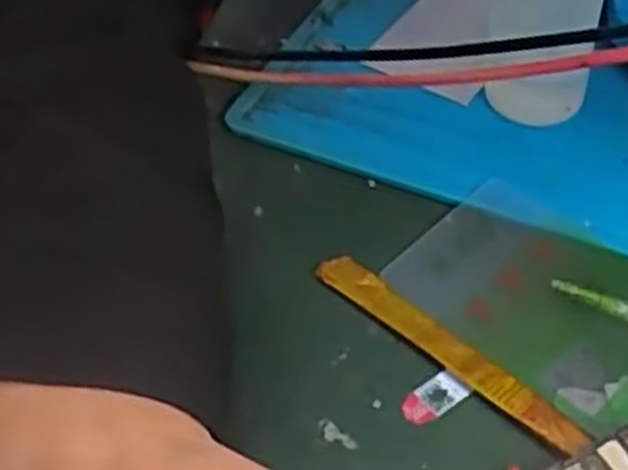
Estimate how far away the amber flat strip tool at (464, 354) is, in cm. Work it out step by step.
Edges: (324, 260), (585, 449)
Actual size across the line of sight ≈ 9.0 cm
Apparent size = √((585 − 324)² + (449 − 260)²) = 322 px
Focal length ≈ 940 px
Depth = focal length × actual size ÷ apparent size = 940 × 9.0 ÷ 322 = 26.3 cm
